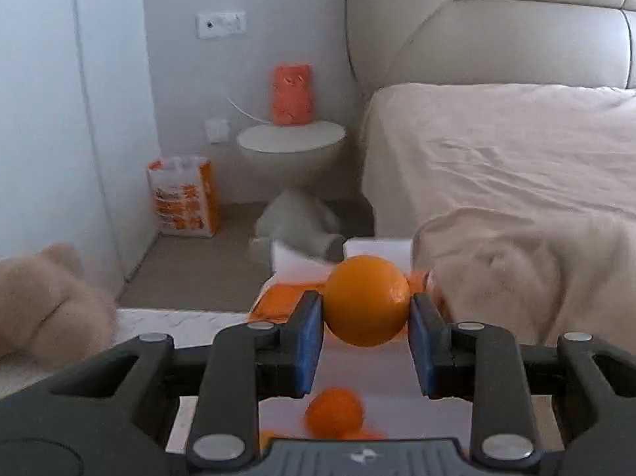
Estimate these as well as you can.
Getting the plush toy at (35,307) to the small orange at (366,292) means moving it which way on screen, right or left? right
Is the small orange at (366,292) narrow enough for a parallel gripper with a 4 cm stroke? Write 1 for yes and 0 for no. 1
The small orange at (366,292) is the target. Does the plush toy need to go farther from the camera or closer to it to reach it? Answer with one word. closer
